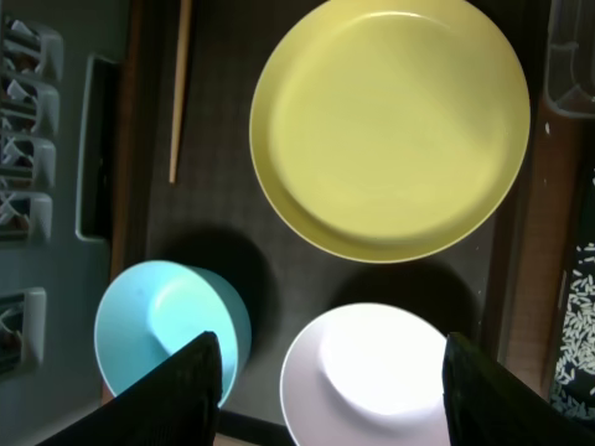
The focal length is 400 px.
The sideways and vertical offset from the gripper's axis to the yellow plate seen at (389, 109) is 42 mm to the right and 25 mm up.
The axial distance from the jaws to the yellow plate seen at (389, 109) is 216 mm.
